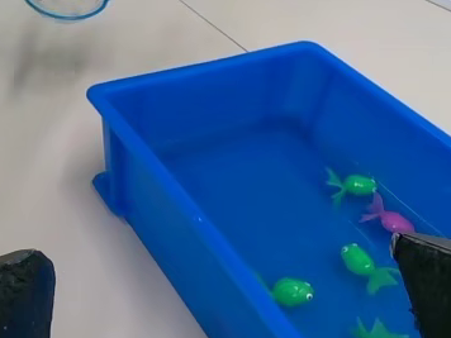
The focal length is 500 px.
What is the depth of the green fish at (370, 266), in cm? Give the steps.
Actual size ≈ 3.4 cm
Edge pixels: (351, 244), (386, 285)
Apparent size = √((386 - 351)² + (285 - 244)²) = 54 px
Depth = focal length × actual size / apparent size = 500 × 3.4 / 54 = 31.5 cm
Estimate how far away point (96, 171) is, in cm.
38.4
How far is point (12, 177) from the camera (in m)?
0.377
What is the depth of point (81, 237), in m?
0.339
